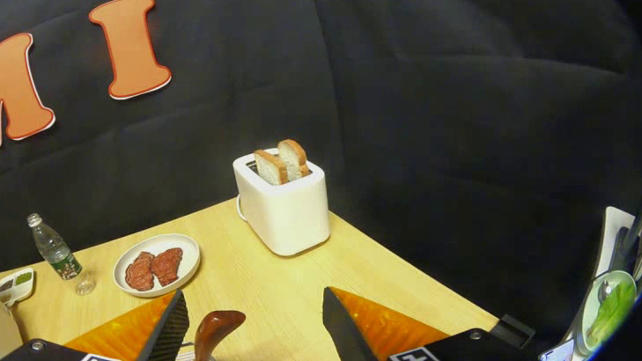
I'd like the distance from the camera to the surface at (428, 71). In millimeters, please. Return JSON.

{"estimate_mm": 573}

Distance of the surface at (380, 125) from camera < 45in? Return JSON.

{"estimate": true}

